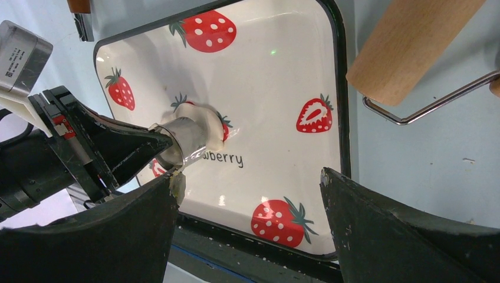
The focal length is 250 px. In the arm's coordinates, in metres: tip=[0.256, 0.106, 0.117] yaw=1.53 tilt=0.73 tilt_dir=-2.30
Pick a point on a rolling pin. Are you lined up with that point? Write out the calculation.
Rolling pin: pixel (419, 26)
Spot straight below the gripper: (315, 121)
Gap right in the picture: about 0.064 m
Gap up in the picture: about 0.079 m
Picture right, in the arm's axes = (cos(yaw), sin(yaw)) = (cos(1.53), sin(1.53)) = (0.041, 0.999)
Picture up, in the arm's axes = (-sin(yaw), cos(yaw)) = (-0.999, 0.041)
Move = gap right * picture right + gap up * picture up = 0.064 * (0.041, 0.999) + 0.079 * (-0.999, 0.041) = (-0.076, 0.067) m
Target = tip + move = (0.256, 0.106) + (-0.076, 0.067) = (0.180, 0.173) m
Distance to move = sqrt((-0.076)^2 + 0.067^2) = 0.101 m
Lined up (within 0.02 m)? 0.101 >= 0.02, so no
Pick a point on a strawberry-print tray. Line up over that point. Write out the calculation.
Strawberry-print tray: pixel (242, 58)
Spot straight below the gripper: (315, 121)
Gap right in the picture: about -0.077 m
Gap up in the picture: about 0.049 m
Picture right, in the arm's axes = (cos(yaw), sin(yaw)) = (cos(1.53), sin(1.53)) = (0.041, 0.999)
Picture up, in the arm's axes = (-sin(yaw), cos(yaw)) = (-0.999, 0.041)
Move = gap right * picture right + gap up * picture up = -0.077 * (0.041, 0.999) + 0.049 * (-0.999, 0.041) = (-0.052, -0.075) m
Target = tip + move = (0.256, 0.106) + (-0.052, -0.075) = (0.204, 0.031) m
Distance to move = sqrt((-0.052)^2 + (-0.075)^2) = 0.091 m
Already lined up (within 0.02 m)? 0.091 >= 0.02, so no
